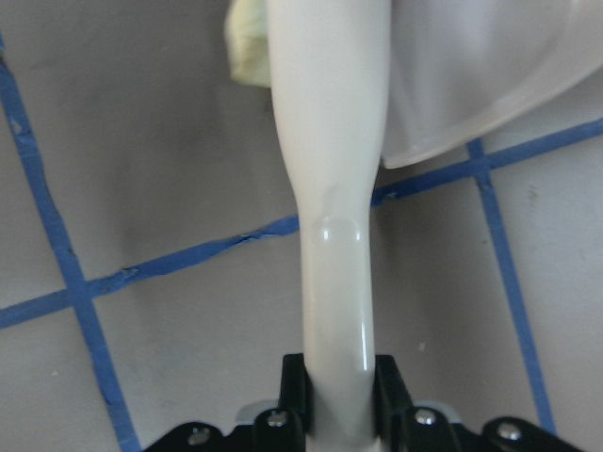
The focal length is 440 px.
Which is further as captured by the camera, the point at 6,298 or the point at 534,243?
the point at 534,243

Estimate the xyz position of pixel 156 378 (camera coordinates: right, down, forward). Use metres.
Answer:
(-0.080, 0.082, 0.239)

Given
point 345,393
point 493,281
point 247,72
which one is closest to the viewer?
point 345,393

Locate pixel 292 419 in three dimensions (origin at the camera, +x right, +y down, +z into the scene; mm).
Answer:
(-3, 50, 113)

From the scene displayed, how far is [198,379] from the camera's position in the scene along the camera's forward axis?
9.53 inches

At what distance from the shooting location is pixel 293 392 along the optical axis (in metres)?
0.130

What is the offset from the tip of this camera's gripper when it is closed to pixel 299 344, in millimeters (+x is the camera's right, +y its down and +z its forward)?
(-15, 9, 90)

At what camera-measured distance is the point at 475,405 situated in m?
0.266

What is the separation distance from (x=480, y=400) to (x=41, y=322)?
255 mm

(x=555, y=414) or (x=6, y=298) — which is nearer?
(x=6, y=298)

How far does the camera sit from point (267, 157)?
244mm

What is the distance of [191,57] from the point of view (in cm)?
23.6

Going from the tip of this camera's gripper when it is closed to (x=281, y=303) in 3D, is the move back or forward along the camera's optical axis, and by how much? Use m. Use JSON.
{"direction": "forward", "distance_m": 0.087}

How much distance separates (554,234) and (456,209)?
0.217ft

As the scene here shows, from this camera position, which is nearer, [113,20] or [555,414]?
[113,20]

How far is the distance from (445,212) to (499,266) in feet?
0.158

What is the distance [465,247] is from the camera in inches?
10.30

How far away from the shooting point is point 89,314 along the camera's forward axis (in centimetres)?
23.3

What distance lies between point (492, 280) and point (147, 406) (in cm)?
21.2

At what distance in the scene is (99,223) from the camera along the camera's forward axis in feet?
0.763

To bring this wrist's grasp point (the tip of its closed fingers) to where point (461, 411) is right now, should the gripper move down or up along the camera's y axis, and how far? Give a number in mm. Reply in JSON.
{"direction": "down", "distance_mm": 54}

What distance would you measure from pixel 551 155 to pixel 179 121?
0.727ft

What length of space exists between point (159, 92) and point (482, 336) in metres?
0.234

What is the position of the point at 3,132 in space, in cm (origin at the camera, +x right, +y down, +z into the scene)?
(-15.5, -4.9, 22.5)

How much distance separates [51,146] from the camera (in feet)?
0.748

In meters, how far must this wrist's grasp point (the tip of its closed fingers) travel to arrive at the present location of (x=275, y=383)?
0.098

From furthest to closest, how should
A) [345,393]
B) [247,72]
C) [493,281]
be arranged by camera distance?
[493,281], [247,72], [345,393]
